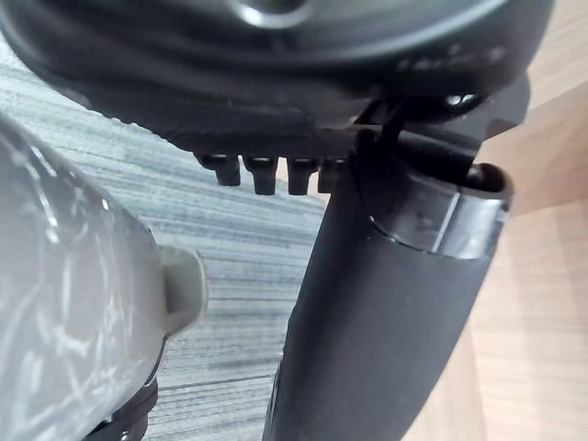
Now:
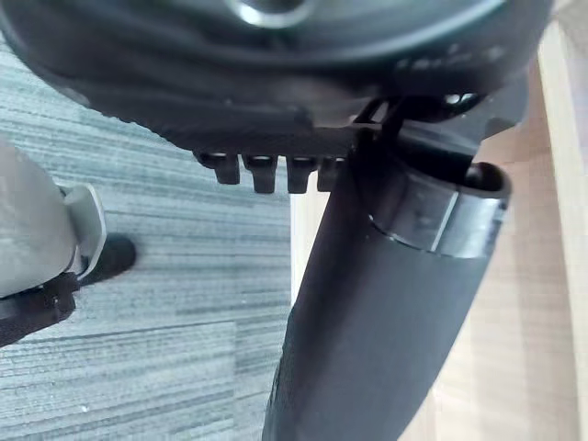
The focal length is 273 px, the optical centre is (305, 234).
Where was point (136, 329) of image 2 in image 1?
[166, 386]
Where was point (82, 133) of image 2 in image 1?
[125, 171]
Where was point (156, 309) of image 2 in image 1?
[188, 362]
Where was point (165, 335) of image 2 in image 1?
[197, 394]
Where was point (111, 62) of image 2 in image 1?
on the gripper
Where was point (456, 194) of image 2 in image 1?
on the gripper
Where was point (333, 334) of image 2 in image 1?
on the gripper
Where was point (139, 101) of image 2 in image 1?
on the gripper
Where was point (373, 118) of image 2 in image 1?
on the gripper
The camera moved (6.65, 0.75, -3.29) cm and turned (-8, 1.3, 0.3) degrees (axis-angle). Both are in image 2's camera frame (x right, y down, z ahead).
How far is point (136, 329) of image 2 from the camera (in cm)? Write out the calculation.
Same point in image 1: (166, 386)
Lens distortion: small
Without the rotation = (166, 386) rotated by (8, -1.3, -0.3) degrees = (168, 341)
Disparity in x = 168 - 136 = 32 px
Pixels from centre = 168 - 305 = -137 px
Depth = (focal length · move right - pixels from centre · move ahead) / disparity = (273 · 6.65 - (-137) · (-3.29)) / 32 = (1815.45 - 450.73) / 32 = 1364.72 / 32 = 42.6 cm
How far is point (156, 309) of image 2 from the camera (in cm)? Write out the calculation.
Same point in image 1: (188, 362)
Lens distortion: small
Without the rotation = (188, 362) rotated by (8, -1.3, -0.3) degrees = (188, 320)
Disparity in x = 188 - 156 = 32 px
Pixels from centre = 188 - 305 = -117 px
Depth = (focal length · move right - pixels from centre · move ahead) / disparity = (273 · 6.65 - (-117) · (-3.29)) / 32 = (1815.45 - 384.93) / 32 = 1430.52 / 32 = 44.7 cm
